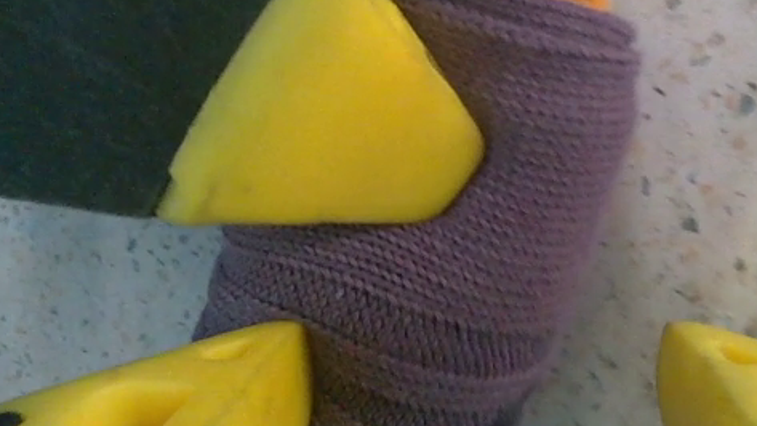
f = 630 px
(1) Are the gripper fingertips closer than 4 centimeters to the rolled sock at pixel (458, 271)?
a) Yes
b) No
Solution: a
